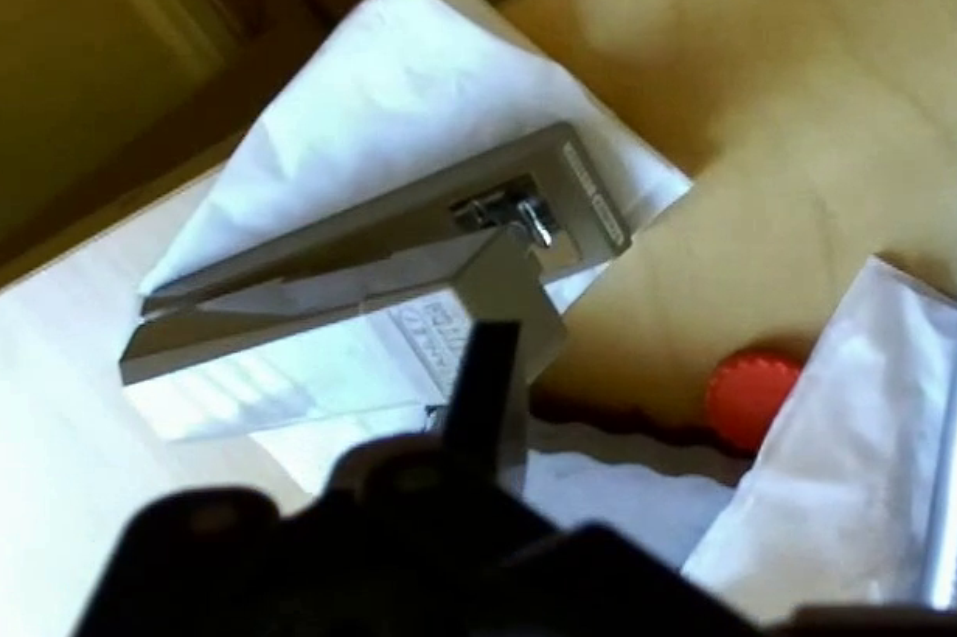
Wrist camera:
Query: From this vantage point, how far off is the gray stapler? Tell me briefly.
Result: Around 253 millimetres.
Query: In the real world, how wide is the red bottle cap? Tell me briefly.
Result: 20 millimetres
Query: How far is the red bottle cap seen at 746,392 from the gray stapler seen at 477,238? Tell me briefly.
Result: Approximately 96 millimetres.
